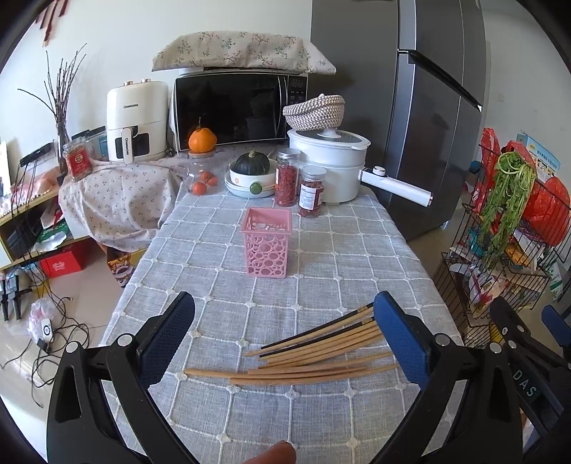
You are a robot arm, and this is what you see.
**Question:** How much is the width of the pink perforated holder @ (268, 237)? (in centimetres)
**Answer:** 7 centimetres.

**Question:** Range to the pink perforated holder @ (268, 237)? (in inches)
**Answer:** 13 inches.

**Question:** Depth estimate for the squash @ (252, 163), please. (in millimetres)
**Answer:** 588 millimetres.

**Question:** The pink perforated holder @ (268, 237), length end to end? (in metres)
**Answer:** 0.12 metres.

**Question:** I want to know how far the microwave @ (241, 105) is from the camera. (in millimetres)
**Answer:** 619 millimetres.

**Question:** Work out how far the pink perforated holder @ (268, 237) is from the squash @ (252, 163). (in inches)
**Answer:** 13 inches.

